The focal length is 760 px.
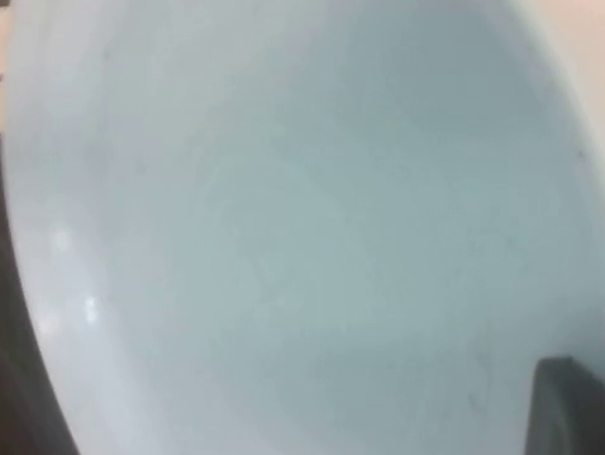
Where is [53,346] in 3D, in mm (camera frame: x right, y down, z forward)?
(-70, 34, 217)

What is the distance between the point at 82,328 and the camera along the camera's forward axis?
0.22 meters

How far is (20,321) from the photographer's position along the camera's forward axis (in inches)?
16.18

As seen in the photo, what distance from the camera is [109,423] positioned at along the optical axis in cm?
21.6

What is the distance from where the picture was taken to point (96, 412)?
21.7 cm

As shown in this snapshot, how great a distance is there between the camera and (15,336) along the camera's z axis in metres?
0.40

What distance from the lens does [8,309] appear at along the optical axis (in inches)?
16.28

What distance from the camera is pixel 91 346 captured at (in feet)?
0.71

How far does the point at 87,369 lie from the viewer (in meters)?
0.22

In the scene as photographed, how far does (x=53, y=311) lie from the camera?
0.710ft
